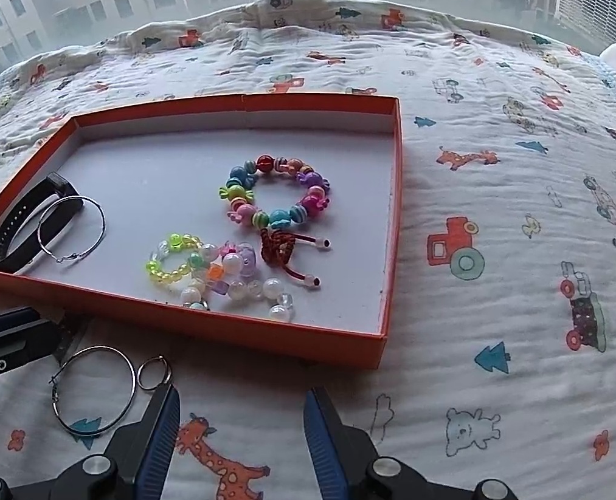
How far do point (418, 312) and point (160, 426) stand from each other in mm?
128

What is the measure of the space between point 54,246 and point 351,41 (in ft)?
1.261

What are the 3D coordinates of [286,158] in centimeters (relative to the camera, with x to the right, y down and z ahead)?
(-1.3, -6.3, 25.3)

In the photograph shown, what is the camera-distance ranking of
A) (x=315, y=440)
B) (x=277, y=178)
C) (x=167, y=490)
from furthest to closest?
(x=277, y=178) > (x=167, y=490) > (x=315, y=440)

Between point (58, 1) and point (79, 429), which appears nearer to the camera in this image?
point (79, 429)

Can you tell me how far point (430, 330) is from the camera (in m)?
0.166

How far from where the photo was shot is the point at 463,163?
0.816 feet

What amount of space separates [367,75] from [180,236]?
258 millimetres

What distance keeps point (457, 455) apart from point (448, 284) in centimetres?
8.5

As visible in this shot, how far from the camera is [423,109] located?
29.9 cm

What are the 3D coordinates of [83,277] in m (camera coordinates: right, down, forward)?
(-0.135, 0.014, 0.197)

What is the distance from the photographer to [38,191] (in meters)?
0.245

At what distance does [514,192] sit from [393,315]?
137 mm

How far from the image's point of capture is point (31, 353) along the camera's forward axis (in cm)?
13.6

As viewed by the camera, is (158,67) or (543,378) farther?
(158,67)

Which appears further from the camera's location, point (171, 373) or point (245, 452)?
point (171, 373)

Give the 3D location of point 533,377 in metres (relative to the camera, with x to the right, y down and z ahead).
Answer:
(0.109, 0.054, 0.146)

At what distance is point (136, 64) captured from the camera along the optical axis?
1.407ft

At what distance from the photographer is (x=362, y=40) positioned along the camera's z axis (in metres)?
0.404

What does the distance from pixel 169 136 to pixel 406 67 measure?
252 mm

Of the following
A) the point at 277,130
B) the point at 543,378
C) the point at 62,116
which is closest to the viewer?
the point at 543,378

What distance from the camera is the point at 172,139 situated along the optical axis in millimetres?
289

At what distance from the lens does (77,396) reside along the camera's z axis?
148 mm
